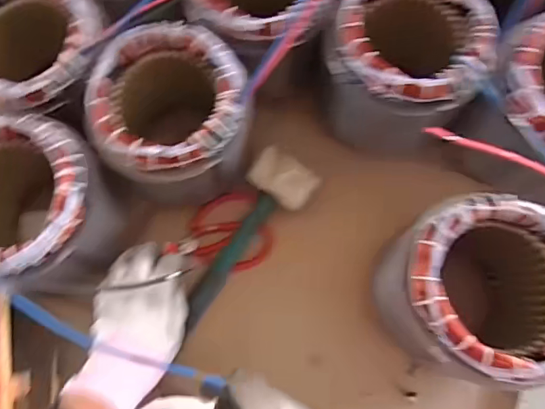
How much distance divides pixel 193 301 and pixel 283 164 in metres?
0.174

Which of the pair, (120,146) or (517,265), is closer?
(120,146)

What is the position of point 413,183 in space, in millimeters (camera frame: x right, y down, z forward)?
(159, -25, 553)

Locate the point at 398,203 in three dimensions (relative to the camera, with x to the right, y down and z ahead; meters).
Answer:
(0.143, -0.002, 0.560)

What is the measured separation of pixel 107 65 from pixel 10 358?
34.86 inches

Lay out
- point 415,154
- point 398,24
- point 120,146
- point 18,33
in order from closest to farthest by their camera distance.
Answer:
point 120,146 < point 398,24 < point 415,154 < point 18,33

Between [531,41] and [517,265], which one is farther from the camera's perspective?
[517,265]

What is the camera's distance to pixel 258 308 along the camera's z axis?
0.546 metres

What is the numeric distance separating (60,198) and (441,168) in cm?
39.8

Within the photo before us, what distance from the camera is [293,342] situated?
1.786 feet

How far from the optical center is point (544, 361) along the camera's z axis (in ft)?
1.236

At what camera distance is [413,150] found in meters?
0.543

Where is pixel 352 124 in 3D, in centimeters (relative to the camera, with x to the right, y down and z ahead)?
(8.9, -9.0, 54.1)

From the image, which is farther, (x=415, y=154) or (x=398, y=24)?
(x=415, y=154)

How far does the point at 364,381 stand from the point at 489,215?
23.5cm

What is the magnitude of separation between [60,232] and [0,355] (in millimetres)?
798

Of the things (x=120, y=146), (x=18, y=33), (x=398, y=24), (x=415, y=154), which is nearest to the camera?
(x=120, y=146)

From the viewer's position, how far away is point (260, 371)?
0.528 metres

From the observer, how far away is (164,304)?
0.419 meters

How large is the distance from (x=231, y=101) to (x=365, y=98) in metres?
0.138

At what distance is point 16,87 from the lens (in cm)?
41.9

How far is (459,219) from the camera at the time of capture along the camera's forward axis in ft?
1.290

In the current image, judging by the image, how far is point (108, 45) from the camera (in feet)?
1.407
